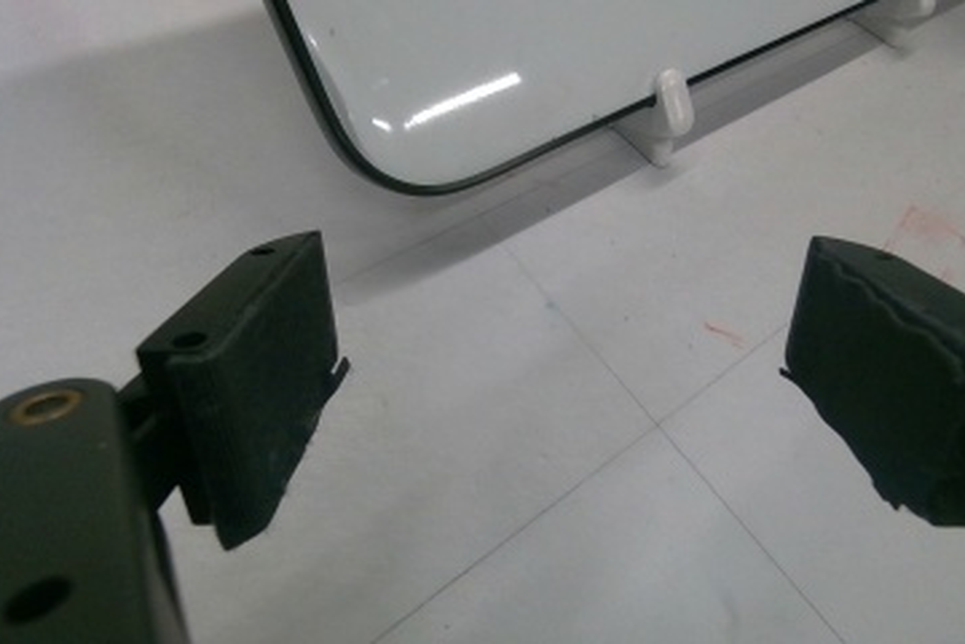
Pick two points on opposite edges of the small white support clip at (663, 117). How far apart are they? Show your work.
Real size ≈ 2.9 cm
Edge pixels: (636, 149), (688, 91)
Apparent size = √((688 - 636)² + (149 - 91)²) = 78 px
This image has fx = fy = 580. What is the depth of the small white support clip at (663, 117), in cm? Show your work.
Distance from the camera = focal length × real size / apparent size = 580 × 2.9 / 78 = 21.6 cm
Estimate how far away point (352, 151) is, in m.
0.156
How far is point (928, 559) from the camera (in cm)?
16.0
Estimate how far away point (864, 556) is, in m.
0.158
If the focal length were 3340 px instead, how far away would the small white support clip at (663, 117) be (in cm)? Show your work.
Distance from the camera = focal length × real size / apparent size = 3340 × 2.9 / 78 = 124.2 cm
